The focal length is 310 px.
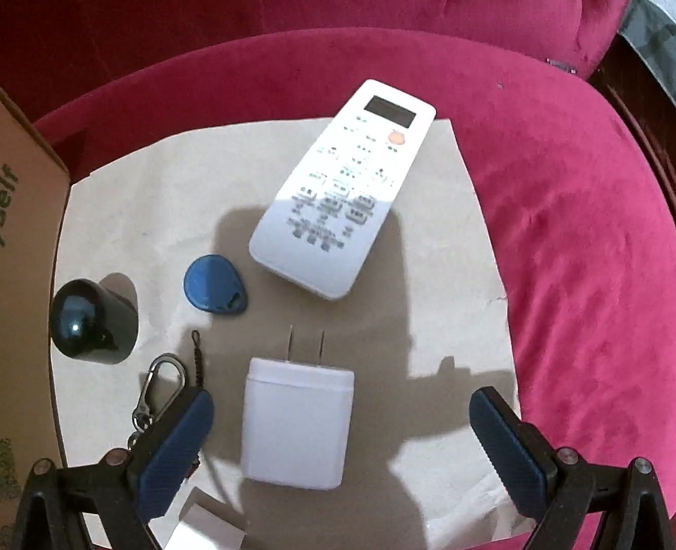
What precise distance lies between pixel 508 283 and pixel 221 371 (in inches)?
5.97

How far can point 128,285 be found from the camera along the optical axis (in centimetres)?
14.0

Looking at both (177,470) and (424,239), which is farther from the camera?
(424,239)

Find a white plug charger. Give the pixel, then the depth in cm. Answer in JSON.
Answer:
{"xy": [295, 427], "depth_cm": 10.6}

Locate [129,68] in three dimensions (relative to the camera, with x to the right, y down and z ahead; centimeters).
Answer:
(-21.7, -22.1, 21.9)

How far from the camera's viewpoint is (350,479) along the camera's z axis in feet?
0.39

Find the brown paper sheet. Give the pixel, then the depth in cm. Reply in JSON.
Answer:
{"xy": [156, 200], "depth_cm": 15.1}

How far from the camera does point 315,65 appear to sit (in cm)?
19.6

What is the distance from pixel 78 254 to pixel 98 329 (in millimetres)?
78

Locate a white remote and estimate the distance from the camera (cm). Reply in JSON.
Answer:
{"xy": [343, 196], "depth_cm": 13.4}

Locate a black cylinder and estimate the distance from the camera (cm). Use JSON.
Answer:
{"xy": [88, 323], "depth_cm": 10.1}

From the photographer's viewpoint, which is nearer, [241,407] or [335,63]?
[241,407]

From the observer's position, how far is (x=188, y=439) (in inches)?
3.09

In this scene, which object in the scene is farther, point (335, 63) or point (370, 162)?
point (335, 63)

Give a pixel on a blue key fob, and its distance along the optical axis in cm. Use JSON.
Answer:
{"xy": [215, 283], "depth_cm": 13.8}

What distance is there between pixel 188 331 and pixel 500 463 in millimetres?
140

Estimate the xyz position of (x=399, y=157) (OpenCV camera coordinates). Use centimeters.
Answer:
(3.0, -5.9, 14.6)

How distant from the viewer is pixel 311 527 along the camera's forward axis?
0.361ft

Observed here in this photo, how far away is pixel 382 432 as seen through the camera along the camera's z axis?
0.13 m

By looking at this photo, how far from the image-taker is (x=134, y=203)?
151 mm

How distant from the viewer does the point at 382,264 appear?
147 mm

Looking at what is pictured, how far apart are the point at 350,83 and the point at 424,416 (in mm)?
209

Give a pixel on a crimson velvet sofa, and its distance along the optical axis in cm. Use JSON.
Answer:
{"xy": [577, 278], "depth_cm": 15.6}
